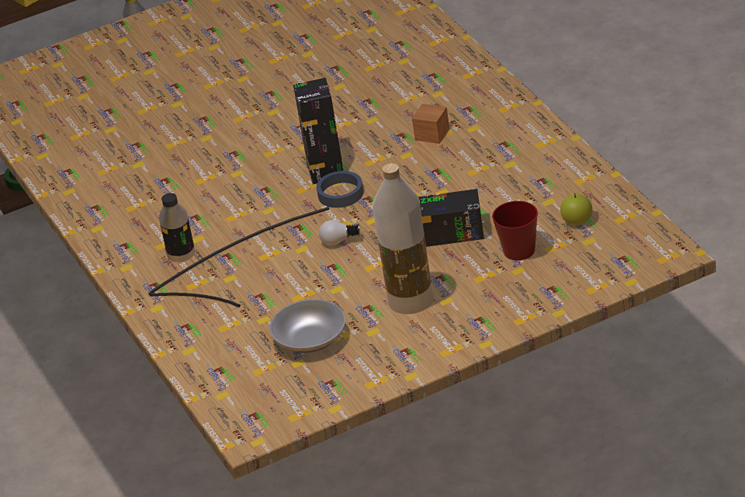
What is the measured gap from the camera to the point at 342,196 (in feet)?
17.48

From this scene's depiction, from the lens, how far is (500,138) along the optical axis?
5.46 meters

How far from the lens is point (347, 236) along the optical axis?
5.23 m

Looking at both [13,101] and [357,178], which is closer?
[357,178]

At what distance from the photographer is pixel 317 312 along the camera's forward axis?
16.573 ft

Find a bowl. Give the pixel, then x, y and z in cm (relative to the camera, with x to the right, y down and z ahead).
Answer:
[307,325], at (-12.3, 14.7, 504.4)

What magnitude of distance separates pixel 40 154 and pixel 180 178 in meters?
0.34

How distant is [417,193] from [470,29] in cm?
178.9

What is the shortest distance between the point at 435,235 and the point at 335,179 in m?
0.32

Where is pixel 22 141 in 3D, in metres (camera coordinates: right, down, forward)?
(-0.750, -0.228, 5.678)

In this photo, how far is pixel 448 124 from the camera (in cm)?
549.9

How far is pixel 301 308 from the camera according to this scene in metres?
5.05

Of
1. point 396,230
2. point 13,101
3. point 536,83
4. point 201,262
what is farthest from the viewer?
point 536,83

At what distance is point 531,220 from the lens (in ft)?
16.83

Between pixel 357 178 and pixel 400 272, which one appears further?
pixel 357 178

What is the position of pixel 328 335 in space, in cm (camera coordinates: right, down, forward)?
(-8.3, 16.5, 501.2)

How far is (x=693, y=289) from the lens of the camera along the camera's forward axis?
6073mm

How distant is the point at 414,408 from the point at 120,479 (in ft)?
2.18
